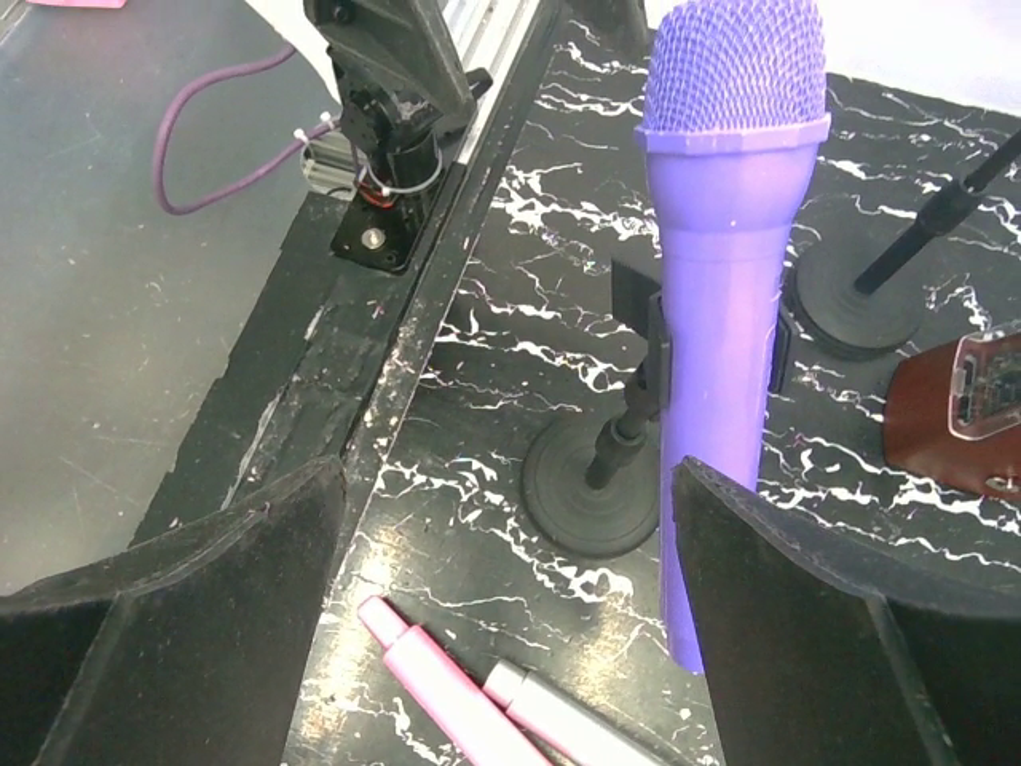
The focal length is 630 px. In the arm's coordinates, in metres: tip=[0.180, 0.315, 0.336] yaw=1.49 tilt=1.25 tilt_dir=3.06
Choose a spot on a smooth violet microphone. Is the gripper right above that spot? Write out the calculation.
Smooth violet microphone: pixel (731, 131)
Where the gripper would land: (501, 586)
Error right in the image ≈ 0.052 m
Error up in the image ≈ 0.074 m
Image right, in the arm's axes = (cos(yaw), sin(yaw)) = (cos(1.49), sin(1.49)) = (0.081, 0.997)
Image up, in the arm's axes = (-sin(yaw), cos(yaw)) = (-0.997, 0.081)
Move = error right × image right + error up × image up = 0.052 × (0.081, 0.997) + 0.074 × (-0.997, 0.081) = (-0.070, 0.058) m
New position = tip + move = (0.180, 0.315) + (-0.070, 0.058) = (0.110, 0.373) m
Distance to move = √((-0.070)² + 0.058²) = 0.091 m
Lined up (within 0.02 m)? 0.091 ≥ 0.02, so no
